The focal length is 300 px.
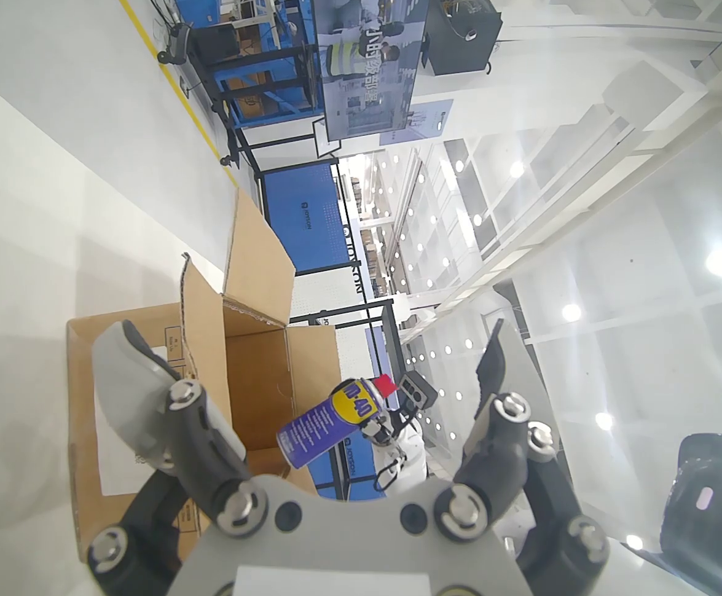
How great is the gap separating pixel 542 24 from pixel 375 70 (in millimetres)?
2088

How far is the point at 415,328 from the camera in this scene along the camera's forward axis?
6154mm

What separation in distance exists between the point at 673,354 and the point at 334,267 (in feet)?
14.75

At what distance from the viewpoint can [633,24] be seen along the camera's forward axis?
117.58 inches

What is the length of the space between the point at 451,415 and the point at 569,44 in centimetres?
588.1

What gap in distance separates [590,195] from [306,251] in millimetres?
3967

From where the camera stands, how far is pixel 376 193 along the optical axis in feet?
18.35

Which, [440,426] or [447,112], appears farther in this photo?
[440,426]

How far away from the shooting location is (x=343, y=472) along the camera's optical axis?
1275mm

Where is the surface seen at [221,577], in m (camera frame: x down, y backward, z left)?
(0.051, -0.048, 0.025)

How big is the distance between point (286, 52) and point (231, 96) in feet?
2.04

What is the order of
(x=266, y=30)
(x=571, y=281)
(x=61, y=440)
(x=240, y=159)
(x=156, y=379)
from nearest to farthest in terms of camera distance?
1. (x=156, y=379)
2. (x=61, y=440)
3. (x=266, y=30)
4. (x=240, y=159)
5. (x=571, y=281)

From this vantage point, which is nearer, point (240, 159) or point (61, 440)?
point (61, 440)

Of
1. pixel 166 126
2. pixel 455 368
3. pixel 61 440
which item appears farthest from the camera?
pixel 455 368

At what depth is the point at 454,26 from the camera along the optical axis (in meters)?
2.63

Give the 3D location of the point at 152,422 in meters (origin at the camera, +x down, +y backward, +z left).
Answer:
(0.035, -0.078, 0.059)

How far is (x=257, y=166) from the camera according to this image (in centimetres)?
364.3

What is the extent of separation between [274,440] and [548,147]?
550.3 cm

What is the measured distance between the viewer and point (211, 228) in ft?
7.38

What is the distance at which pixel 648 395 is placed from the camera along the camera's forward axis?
151.21 inches

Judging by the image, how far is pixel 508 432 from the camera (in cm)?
7.2

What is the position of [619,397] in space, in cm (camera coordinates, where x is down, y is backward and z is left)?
(141.8, -405.6, -370.0)

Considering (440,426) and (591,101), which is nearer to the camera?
(591,101)
